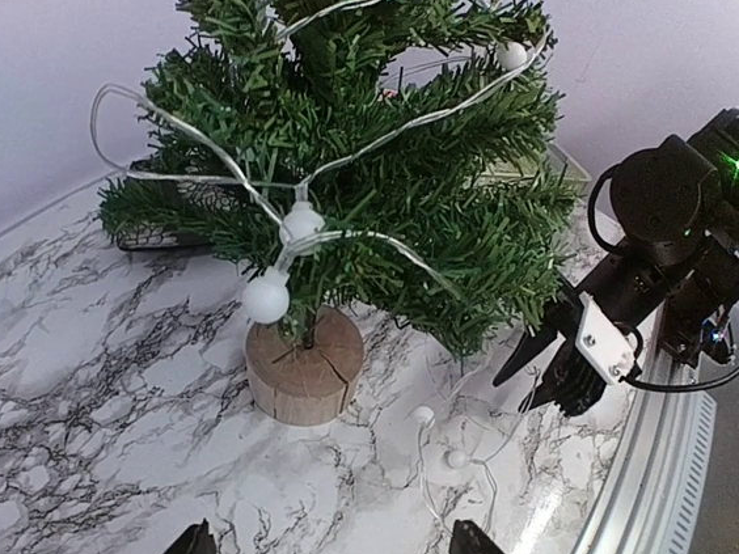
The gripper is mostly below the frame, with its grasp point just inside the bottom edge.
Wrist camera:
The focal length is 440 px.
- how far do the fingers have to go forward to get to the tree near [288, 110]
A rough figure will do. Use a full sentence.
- Measured along the approach axis, the fingertips are short of the tree near [288, 110] by 11 centimeters.
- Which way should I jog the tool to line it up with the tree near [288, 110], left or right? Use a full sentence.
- Relative to the gripper, the tree near [288, 110] is on the left.
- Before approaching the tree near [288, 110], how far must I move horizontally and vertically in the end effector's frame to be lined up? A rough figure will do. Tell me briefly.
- It's 2 centimeters left and 9 centimeters up.
